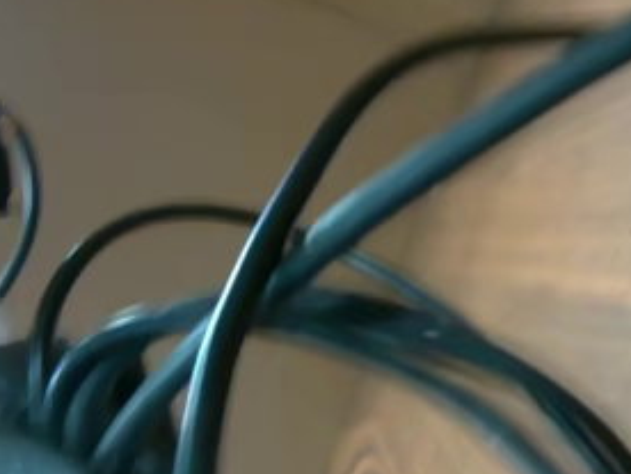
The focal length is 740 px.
Of the surface at (563, 186) and the surface at (570, 342), which lies nearer to the camera? Answer in a sentence. Answer: Between the surface at (563, 186) and the surface at (570, 342), the one more in the foreground is the surface at (570, 342).
Which sits in front relative to the camera, the surface at (501, 24) or the surface at (465, 232)? Answer in a sentence. Answer: Looking at the surface at (501, 24) and the surface at (465, 232), the camera sits closer to the surface at (465, 232).
If I'm looking through this camera, how far away is the surface at (200, 234)? In centimetres, please. A rough figure will do. Answer in a sentence. Answer: From the lens, the surface at (200, 234) is about 93 centimetres away.
Quick one: depth of the surface at (5, 392)? In centimetres, please. A rough figure will do. Answer in a sentence. Answer: The camera sees the surface at (5, 392) at a depth of 14 centimetres.
i need the depth for the surface at (14, 24)
In centimetres, please. A rough figure will do. Answer in a sentence. Answer: In camera coordinates, the surface at (14, 24) has a depth of 92 centimetres.
If you measured straight from the surface at (501, 24) to the surface at (14, 24) with a ruler, what would you get? In centimetres, please. A rough figure will do. Answer in a sentence. Answer: From the surface at (501, 24) to the surface at (14, 24) it is 55 centimetres.
